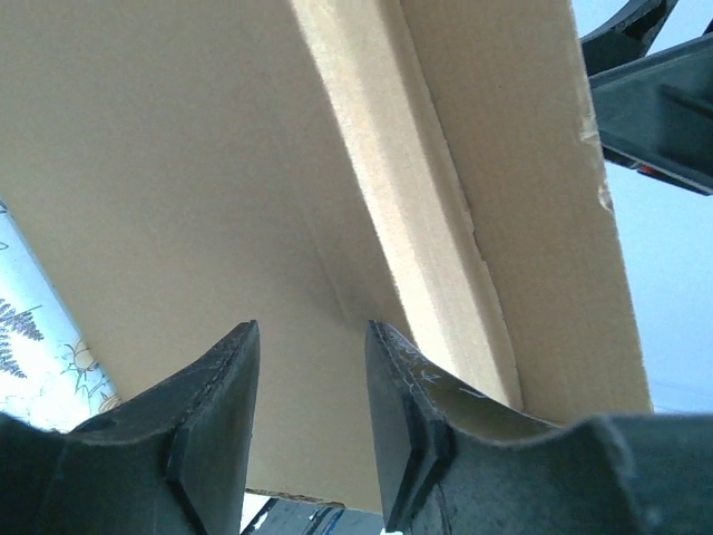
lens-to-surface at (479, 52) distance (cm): 14.8
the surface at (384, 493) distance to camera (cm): 10.6
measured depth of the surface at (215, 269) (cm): 16.9
